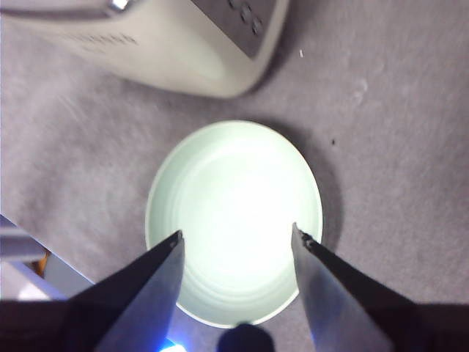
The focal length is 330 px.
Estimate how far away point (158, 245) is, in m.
0.11
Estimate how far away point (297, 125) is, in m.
0.33
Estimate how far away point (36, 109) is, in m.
0.58
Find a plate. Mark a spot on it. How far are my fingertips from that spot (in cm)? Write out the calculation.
Where the fingertips would meet: at (240, 238), depth ≈ 13.4 cm
Plate: at (235, 168), depth ≈ 34.7 cm
Ahead = object depth − fingertip depth = 34.7 − 13.4 = 21.3 cm
Right of the fingertips ≈ -0.5 cm
Down from the fingertips ≈ -3.3 cm
Total distance = √(ahead² + right² + down²) = √(21.3² + (-0.5)² + (-3.3)²) = 21.6 cm
